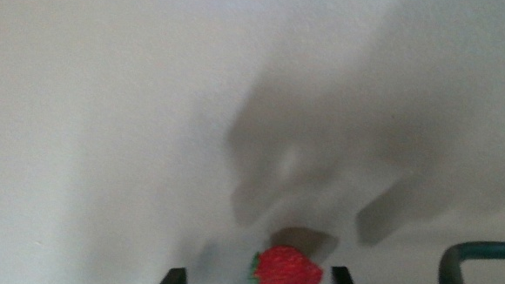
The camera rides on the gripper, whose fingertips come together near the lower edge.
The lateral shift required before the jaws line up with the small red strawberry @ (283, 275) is 1.2 centimeters to the right.
